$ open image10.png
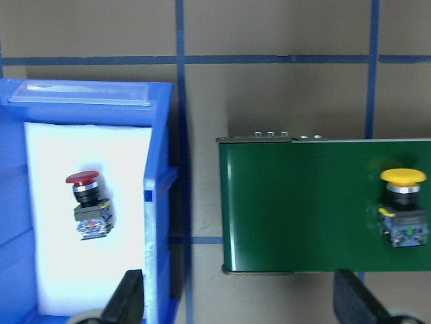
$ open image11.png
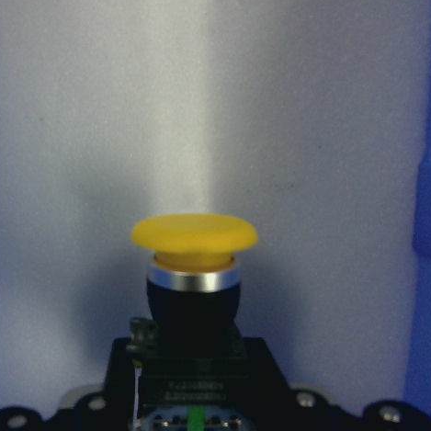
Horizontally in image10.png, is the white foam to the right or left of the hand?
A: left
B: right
A

